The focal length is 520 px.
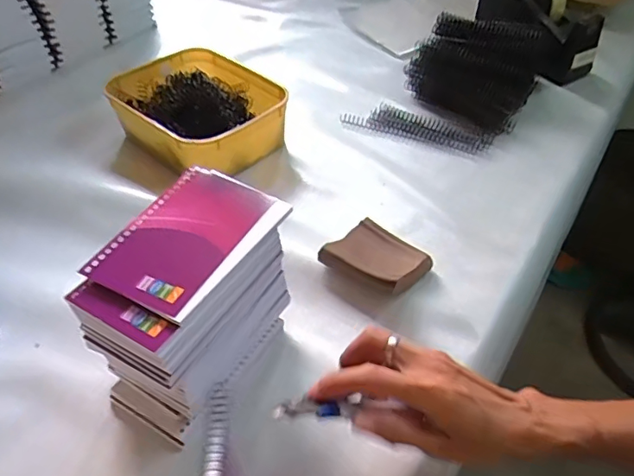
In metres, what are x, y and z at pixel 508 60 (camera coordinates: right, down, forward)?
(0.273, -0.254, 0.723)

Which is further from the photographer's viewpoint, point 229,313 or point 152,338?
point 229,313

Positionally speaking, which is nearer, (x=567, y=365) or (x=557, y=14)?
(x=557, y=14)

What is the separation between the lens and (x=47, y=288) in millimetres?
516

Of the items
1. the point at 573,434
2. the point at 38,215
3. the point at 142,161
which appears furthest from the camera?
the point at 142,161

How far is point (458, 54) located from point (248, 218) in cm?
48.4

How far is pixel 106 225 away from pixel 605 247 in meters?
1.313

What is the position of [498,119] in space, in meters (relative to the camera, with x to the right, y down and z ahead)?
(0.249, -0.162, 0.691)

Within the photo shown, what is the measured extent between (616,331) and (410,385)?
4.606 ft

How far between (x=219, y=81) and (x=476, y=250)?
1.380ft

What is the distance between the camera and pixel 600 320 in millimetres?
1451

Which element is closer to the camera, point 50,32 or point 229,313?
point 229,313

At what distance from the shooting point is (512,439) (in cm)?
31.7

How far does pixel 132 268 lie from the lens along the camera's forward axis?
36.3cm

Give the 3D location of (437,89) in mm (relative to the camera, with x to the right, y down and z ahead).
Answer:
(173, -212, 730)

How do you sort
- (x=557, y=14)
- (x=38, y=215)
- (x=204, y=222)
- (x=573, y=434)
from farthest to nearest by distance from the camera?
(x=557, y=14), (x=38, y=215), (x=204, y=222), (x=573, y=434)

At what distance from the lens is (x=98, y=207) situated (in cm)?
58.3

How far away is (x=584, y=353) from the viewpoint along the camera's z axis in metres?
1.454

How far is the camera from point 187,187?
0.419 meters

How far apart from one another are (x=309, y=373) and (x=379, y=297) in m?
0.095

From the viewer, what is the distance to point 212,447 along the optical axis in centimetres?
30.8

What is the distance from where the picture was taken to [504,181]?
0.632 metres

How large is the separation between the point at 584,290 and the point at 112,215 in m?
1.407
